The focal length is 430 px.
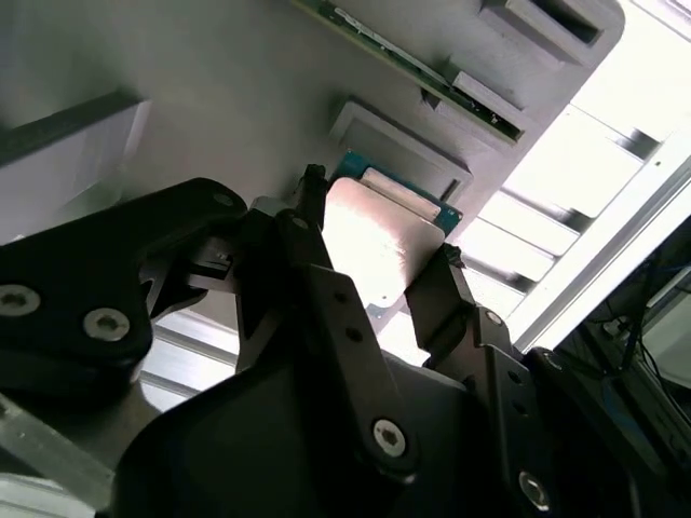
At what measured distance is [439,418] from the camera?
79 millimetres

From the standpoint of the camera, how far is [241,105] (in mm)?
168

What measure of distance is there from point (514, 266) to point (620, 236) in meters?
0.05

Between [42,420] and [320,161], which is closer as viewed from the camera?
[42,420]

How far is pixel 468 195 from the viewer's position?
18.4cm

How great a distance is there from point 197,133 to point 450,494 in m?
0.16

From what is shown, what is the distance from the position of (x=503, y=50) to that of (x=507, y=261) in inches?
3.85

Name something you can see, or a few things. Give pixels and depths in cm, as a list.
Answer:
- cpu [380,260]: 14.7 cm

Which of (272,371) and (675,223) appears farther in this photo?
(675,223)

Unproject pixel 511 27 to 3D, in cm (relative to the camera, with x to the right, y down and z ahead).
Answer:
(5.9, -8.0, 14.8)

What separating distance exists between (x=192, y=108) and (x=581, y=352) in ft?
3.91

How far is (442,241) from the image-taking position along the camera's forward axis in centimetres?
14.3

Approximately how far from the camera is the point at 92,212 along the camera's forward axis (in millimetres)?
195

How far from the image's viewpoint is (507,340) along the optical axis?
0.371 ft

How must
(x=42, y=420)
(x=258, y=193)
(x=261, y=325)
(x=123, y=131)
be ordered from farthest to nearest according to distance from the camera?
(x=258, y=193) → (x=123, y=131) → (x=261, y=325) → (x=42, y=420)

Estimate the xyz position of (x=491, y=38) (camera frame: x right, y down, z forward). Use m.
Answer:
(0.053, -0.079, 0.153)

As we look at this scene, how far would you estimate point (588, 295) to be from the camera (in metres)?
0.22

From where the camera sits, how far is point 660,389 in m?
0.95
